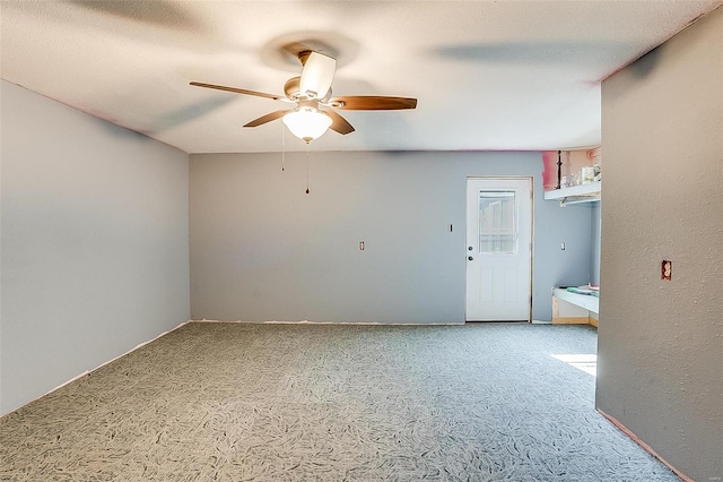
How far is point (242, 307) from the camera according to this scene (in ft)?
15.1

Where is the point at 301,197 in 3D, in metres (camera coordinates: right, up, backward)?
(-0.82, 0.59, -4.52)

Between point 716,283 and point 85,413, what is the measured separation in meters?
3.84

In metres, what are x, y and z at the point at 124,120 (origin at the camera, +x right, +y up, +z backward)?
(-2.24, 1.14, -3.16)

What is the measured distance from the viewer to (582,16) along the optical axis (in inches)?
64.3

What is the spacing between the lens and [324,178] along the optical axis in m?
4.48

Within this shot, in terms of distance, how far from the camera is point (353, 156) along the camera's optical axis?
4461mm

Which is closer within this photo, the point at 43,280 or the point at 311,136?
the point at 311,136

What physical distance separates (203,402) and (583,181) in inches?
173

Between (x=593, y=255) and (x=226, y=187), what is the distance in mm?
5015

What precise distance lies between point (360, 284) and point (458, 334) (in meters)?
1.38

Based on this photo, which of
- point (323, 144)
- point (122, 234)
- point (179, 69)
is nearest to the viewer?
point (179, 69)

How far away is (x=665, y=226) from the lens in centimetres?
183

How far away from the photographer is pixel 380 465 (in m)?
1.84

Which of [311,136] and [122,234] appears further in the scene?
[122,234]

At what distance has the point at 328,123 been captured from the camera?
2.06 m

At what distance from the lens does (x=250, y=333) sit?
4.15 meters

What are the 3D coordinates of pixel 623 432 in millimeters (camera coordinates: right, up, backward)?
(1671, -1224, -2131)

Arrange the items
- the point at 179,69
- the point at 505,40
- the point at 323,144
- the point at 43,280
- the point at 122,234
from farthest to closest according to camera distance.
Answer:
1. the point at 323,144
2. the point at 122,234
3. the point at 43,280
4. the point at 179,69
5. the point at 505,40

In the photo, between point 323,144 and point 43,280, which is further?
point 323,144

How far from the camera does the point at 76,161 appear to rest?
2.87 metres

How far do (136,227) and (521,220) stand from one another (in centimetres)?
468

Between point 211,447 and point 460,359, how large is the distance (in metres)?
2.30
